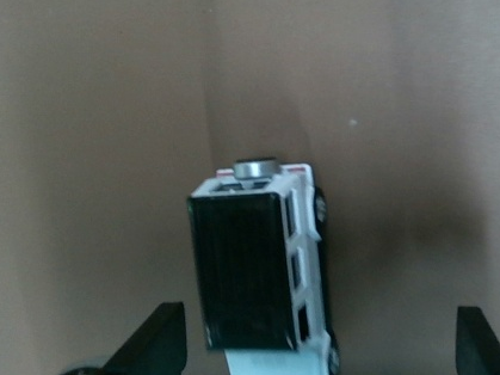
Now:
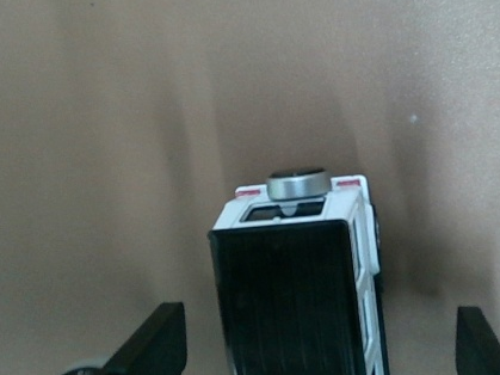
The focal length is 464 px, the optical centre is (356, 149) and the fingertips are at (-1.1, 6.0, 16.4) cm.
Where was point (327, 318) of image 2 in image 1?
[264, 264]
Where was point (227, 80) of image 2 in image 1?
[216, 91]
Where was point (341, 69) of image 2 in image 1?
[300, 85]
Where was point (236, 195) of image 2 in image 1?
[216, 175]
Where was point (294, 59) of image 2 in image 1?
[265, 76]
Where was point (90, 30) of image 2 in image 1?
[117, 51]
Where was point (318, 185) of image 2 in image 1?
[268, 169]
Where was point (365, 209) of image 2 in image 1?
[306, 189]
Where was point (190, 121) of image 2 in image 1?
[188, 120]
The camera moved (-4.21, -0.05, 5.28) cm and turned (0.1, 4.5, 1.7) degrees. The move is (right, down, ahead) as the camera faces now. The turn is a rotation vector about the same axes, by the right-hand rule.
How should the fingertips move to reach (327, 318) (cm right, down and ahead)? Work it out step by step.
Same point in image 1: (264, 264)
Lens distortion: small
Corrected for the turn = (264, 264) rotated by (-0.1, -4.5, -1.7) degrees = (229, 270)
Parallax in x = 229 - 327 = -98 px
Pixels from centre = 229 - 356 = -127 px
Depth = (focal length * move right - pixels from centre * move ahead) / parallax = (464 * (-4.21) - (-127) * 5.28) / (-98) = (-1953.44 - (-670.56)) / (-98) = -1282.88 / (-98) = 13.1 cm
Right of the camera = (x - centre x) * depth / focal length = (327 - 356) * 13.1 / 464 = -0.8 cm
Down from the camera = (y - centre y) * depth / focal length = (318 - 149) * 13.1 / 464 = 4.8 cm
Offset = (right, down, depth) - fingertips = (-0.8, 4.8, 13.1) - (-1.1, 6.0, 16.4) = (0.3, -1.2, -3.3) cm
Between the fingers? maybe
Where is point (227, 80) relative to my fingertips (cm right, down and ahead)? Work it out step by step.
Same point in image 1: (216, 91)
Lens distortion: small
Corrected for the turn = (216, 91) rotated by (-0.1, -4.5, -1.7) degrees = (174, 95)
Parallax in x = 174 - 227 = -53 px
Pixels from centre = 174 - 356 = -182 px
Depth = (focal length * move right - pixels from centre * move ahead) / parallax = (464 * (-4.21) - (-182) * 5.28) / (-53) = (-1953.44 - (-960.96)) / (-53) = -992.48 / (-53) = 18.7 cm
Right of the camera = (x - centre x) * depth / focal length = (227 - 356) * 18.7 / 464 = -5.2 cm
Down from the camera = (y - centre y) * depth / focal length = (80 - 149) * 18.7 / 464 = -2.8 cm
Offset = (right, down, depth) - fingertips = (-5.2, -2.8, 18.7) - (-1.1, 6.0, 16.4) = (-4.1, -8.8, 2.3) cm
Between the fingers? no
